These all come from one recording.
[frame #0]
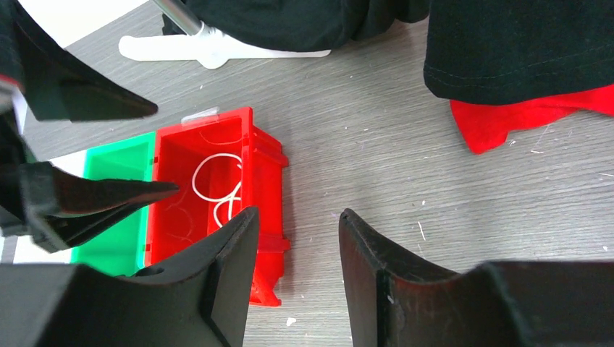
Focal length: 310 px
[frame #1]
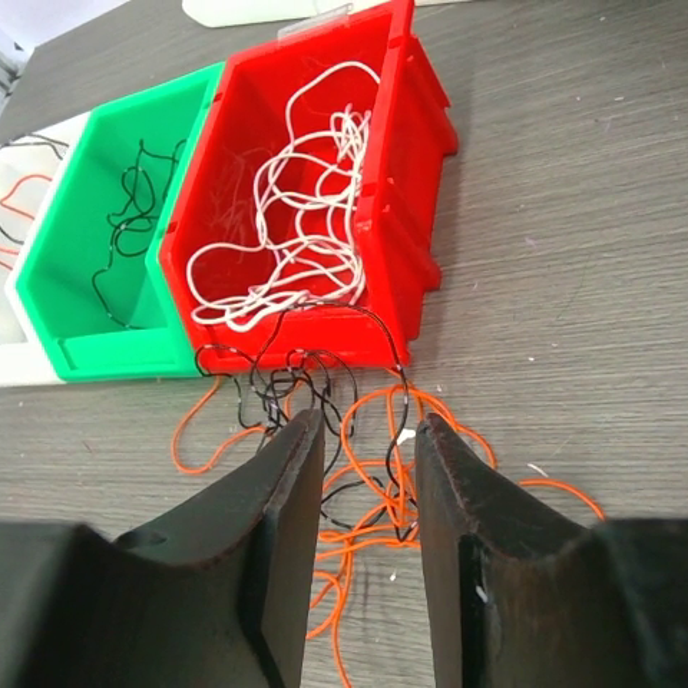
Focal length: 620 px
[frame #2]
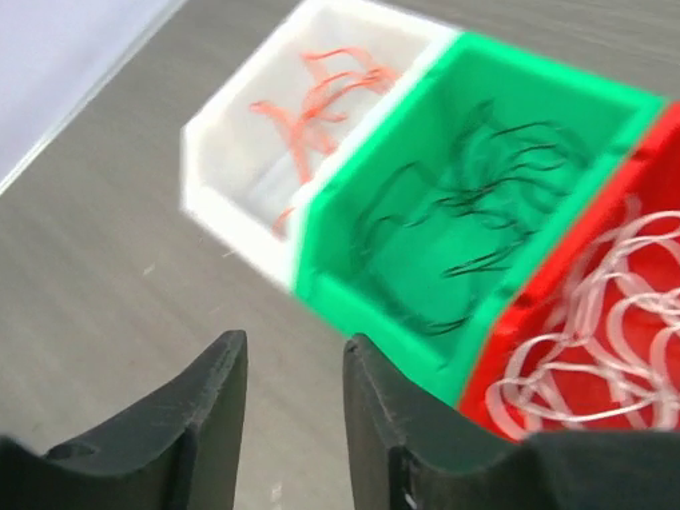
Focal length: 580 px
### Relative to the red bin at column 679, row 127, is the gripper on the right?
no

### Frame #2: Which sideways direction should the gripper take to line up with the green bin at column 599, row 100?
right

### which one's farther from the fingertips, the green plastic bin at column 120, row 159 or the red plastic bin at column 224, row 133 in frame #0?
green plastic bin

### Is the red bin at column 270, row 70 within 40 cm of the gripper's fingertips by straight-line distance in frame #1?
yes

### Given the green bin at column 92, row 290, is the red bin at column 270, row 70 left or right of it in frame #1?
right

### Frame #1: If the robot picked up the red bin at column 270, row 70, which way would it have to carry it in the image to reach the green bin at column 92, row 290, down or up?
down

